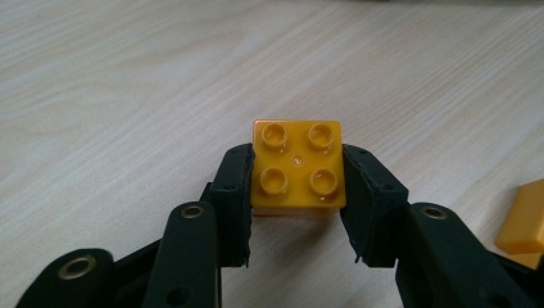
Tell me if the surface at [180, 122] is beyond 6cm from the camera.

Yes.

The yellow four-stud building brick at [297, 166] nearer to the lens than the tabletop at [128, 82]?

Yes.

